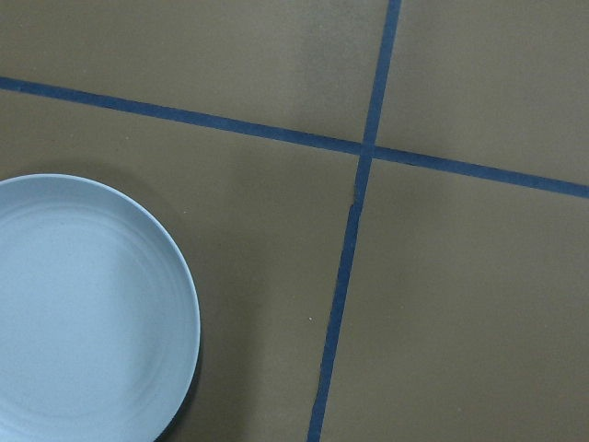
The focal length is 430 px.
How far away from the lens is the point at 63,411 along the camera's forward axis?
33.5cm

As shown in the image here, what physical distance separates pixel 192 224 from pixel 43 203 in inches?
4.52

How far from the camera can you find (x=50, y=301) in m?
0.34

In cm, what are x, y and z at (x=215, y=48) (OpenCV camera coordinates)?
(-6.5, -14.0, 34.9)

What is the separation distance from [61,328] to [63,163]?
0.13 meters

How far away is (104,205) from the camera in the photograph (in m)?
0.33

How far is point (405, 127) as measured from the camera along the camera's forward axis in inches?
13.68

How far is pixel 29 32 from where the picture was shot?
1.144 feet

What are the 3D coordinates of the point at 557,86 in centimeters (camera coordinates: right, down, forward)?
(21.5, -11.0, 34.9)

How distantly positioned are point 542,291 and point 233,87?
0.987 ft

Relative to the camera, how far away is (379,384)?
1.117 ft

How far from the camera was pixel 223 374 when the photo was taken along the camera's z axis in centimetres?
34.1

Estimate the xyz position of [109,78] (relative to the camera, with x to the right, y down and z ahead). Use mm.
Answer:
(-153, -115, 348)

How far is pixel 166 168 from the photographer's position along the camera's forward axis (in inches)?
13.61

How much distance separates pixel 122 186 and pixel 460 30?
11.99 inches

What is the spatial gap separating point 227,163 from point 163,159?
5.2 cm

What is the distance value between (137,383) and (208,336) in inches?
2.58

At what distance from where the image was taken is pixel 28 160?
1.133ft
